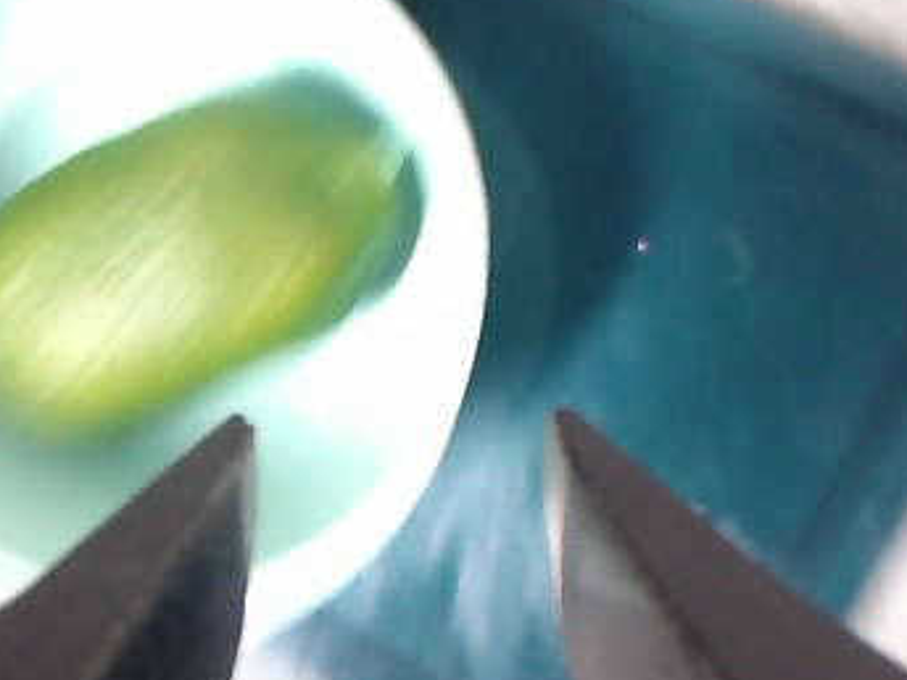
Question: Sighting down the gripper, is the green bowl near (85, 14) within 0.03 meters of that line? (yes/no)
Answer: No.

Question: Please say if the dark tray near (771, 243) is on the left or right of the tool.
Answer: Right.

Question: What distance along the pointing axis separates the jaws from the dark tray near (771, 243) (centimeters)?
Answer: 9.6 centimeters.

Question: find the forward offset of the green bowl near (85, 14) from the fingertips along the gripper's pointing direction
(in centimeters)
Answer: 11.4 centimeters.

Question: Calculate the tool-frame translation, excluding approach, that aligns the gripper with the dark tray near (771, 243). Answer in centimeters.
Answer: 6.9 centimeters right, then 2.1 centimeters down.

